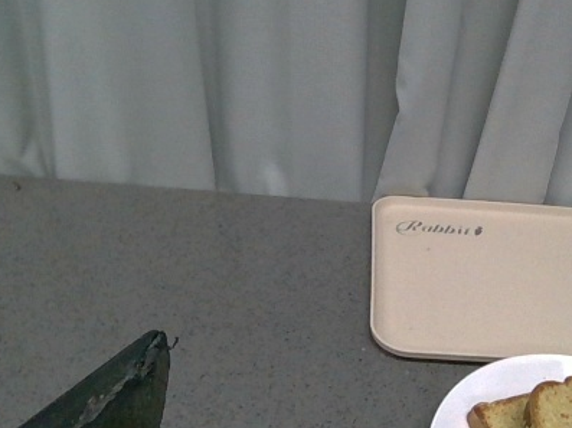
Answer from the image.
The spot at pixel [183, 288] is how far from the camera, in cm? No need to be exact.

I'd say 56 centimeters.

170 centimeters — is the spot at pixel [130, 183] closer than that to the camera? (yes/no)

yes

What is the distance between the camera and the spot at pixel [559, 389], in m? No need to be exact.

The depth is 0.35 meters.

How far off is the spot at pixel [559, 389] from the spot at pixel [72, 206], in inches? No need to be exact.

About 22 inches apart.

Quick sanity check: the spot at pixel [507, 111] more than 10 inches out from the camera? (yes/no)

yes

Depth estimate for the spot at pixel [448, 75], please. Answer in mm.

Roughly 598 millimeters from the viewpoint.

